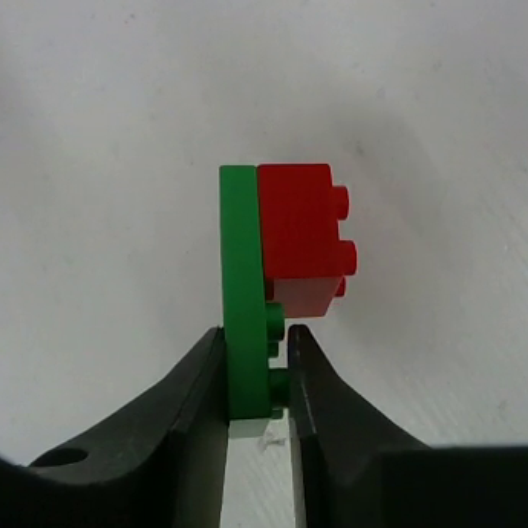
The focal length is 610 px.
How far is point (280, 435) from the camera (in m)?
0.211
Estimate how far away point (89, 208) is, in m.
0.236
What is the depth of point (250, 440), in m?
0.214
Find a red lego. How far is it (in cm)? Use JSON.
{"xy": [303, 208], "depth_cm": 14.2}
